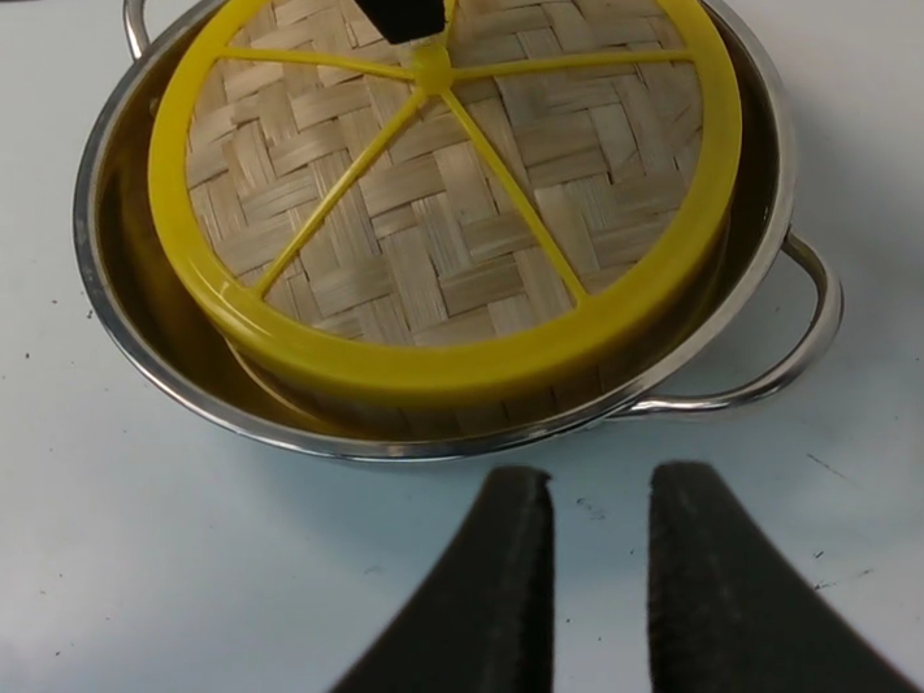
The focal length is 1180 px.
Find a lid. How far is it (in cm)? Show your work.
Pixel: (445, 200)
Edges: (164, 247), (734, 77)
Size in pixels = sqrt((734 - 164)^2 + (247 - 77)^2) = 595 px
Actual size: about 22.1 cm
Distance from the camera = focal length * actual size / size in pixels = 1180 * 22.1 / 595 = 43.8 cm
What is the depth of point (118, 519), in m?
0.460
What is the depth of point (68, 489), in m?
0.470
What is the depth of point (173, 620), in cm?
43.3
